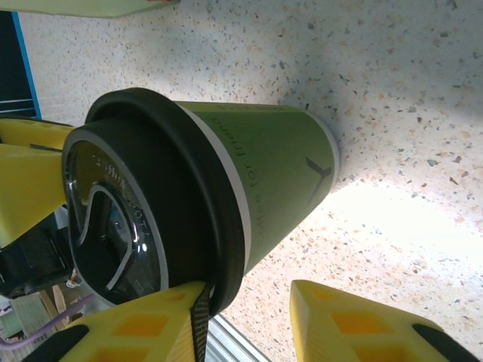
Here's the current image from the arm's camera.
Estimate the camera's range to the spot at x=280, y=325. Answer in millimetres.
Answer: 251
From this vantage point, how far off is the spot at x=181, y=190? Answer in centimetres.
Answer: 8.6
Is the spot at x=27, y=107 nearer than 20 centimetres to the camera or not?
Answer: no
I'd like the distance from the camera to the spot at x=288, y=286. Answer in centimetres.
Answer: 23.0
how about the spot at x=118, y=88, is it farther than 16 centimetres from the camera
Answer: yes
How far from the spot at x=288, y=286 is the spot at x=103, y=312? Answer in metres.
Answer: 0.182
